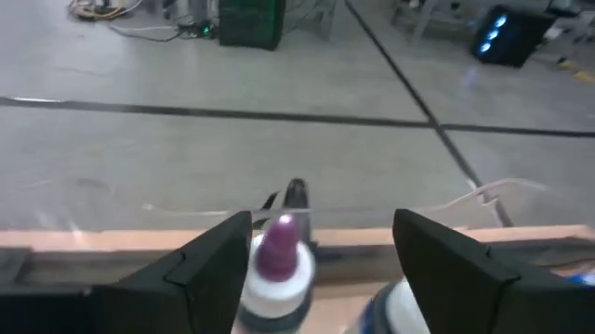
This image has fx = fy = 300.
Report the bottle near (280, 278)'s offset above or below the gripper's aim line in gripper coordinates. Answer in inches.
down 2.0 inches
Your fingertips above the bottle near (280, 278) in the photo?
yes
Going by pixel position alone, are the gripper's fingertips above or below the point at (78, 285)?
above
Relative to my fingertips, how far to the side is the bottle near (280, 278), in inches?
left 0.8 inches
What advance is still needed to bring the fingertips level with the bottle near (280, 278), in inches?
1.2 inches
